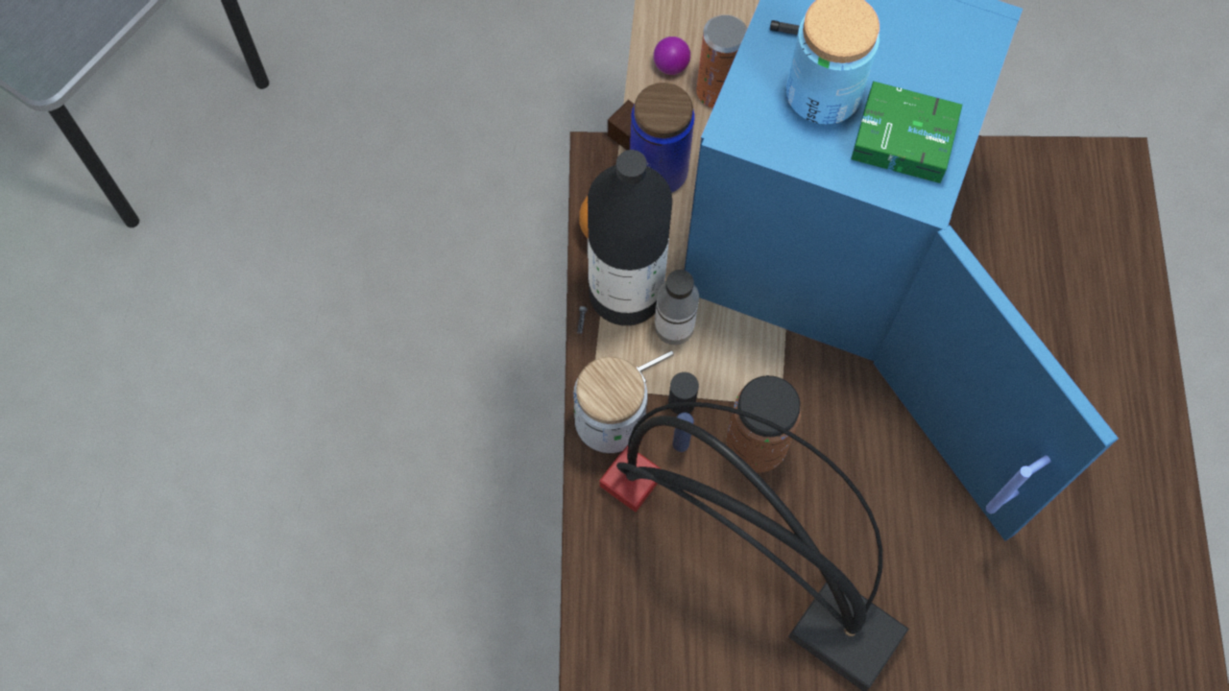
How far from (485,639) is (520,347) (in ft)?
1.775

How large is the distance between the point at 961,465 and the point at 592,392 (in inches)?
16.46

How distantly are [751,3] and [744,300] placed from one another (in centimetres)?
43.6

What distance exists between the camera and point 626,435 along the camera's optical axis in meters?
1.576

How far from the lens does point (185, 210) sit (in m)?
2.772

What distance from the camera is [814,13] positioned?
4.247 feet

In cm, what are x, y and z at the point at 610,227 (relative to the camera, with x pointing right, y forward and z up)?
(-0.4, 146.7, 12.0)

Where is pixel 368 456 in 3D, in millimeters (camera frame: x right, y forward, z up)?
(-443, 2592, -199)

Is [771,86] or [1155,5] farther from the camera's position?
[1155,5]

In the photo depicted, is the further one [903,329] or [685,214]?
[685,214]

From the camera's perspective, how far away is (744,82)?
1407 mm

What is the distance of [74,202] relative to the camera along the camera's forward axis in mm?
2777

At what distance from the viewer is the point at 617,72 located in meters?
2.895

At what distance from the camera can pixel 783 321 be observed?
65.67 inches

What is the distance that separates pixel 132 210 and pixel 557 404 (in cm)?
88.8

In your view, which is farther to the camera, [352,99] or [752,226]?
[352,99]

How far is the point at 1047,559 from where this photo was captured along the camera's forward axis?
1.589m
